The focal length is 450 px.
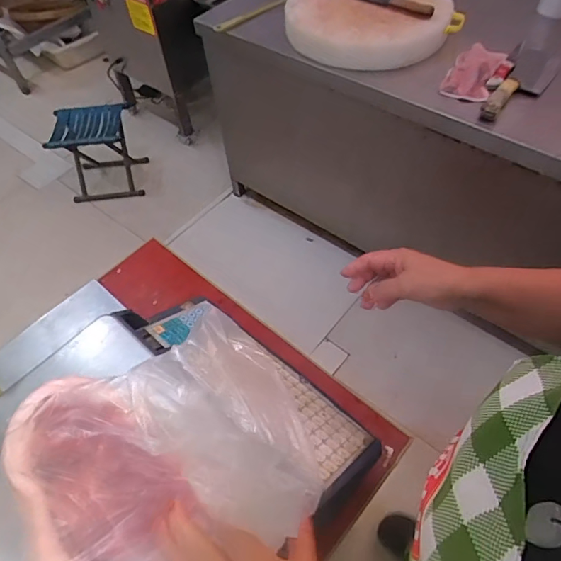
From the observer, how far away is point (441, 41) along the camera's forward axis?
1.193 meters

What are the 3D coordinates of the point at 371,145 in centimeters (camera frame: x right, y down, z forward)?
(25.7, -38.1, 127.0)

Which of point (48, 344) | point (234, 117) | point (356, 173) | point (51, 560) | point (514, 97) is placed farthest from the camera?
point (234, 117)

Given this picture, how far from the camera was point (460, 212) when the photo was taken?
135.2 centimetres

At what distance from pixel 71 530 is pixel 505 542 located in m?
0.335

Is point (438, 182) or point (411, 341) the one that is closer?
point (438, 182)

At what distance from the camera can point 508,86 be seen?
3.488 feet

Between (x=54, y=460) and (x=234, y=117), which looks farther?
(x=234, y=117)

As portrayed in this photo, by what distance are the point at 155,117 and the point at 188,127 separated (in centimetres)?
21.7

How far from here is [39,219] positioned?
1.865m

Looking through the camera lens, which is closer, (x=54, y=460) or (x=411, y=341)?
(x=54, y=460)

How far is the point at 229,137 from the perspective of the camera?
1834mm

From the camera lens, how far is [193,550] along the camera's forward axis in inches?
12.71

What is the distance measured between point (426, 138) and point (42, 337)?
0.974 m

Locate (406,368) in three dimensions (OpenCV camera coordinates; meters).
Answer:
(0.429, 0.301, 1.533)

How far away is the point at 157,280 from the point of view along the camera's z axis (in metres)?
0.825

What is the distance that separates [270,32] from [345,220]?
641 mm

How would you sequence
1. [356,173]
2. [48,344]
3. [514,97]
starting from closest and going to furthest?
[48,344]
[514,97]
[356,173]

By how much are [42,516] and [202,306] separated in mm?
382

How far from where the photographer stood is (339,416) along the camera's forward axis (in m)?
0.594

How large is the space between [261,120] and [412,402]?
44.77 inches

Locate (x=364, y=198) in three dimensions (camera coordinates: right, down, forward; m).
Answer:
(0.275, -0.268, 1.473)

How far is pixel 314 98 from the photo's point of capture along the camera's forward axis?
128.3 centimetres
